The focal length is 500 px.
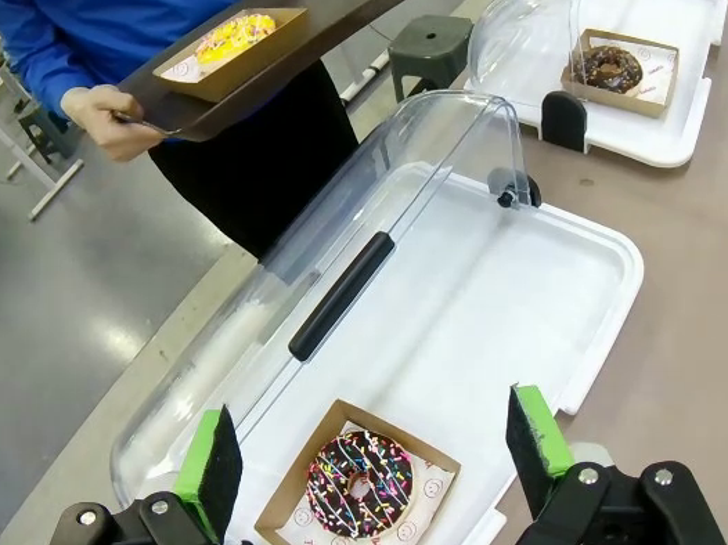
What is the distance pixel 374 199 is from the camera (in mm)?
346

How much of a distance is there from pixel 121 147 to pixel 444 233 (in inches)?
13.94

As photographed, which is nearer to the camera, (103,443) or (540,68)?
(540,68)

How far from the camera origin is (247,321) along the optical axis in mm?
331

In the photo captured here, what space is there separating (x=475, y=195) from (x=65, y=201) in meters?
2.806

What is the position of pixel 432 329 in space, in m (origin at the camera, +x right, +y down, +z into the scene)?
(0.066, 0.055, 0.478)

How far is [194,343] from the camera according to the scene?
1.162 ft

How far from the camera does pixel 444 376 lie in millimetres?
450

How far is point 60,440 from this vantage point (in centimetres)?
169.5

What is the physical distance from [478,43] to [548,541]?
0.564m

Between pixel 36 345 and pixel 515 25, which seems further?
pixel 36 345

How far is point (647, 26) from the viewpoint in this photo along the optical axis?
601 mm

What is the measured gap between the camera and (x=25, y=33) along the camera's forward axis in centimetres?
49.3

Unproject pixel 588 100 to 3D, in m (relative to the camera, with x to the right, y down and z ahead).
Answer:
(0.279, -0.210, 0.551)

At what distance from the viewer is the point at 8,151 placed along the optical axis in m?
3.375

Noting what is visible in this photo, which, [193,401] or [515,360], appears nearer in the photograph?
[193,401]

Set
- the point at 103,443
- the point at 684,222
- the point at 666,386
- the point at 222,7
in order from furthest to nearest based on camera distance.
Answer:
the point at 103,443
the point at 222,7
the point at 684,222
the point at 666,386

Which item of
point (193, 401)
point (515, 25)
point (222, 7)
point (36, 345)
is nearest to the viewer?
point (193, 401)

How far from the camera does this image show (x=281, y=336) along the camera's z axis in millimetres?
305

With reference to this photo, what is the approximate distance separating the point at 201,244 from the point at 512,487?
6.051 feet

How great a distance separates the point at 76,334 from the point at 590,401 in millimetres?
2162

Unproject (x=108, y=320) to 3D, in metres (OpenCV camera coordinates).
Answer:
(-1.095, 0.212, 1.957)

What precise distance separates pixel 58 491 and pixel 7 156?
3.085 metres
